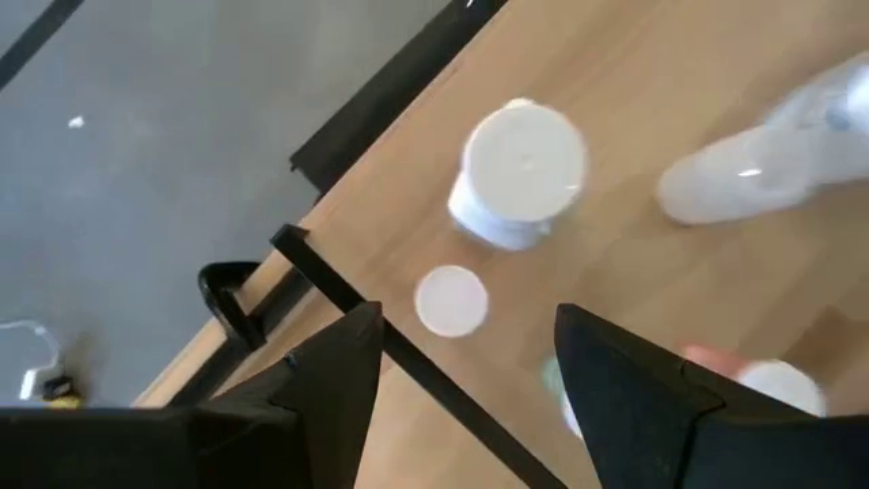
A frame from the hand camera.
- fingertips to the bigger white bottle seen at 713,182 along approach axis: 8cm
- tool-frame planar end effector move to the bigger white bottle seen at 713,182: 10cm to the right, 2cm up
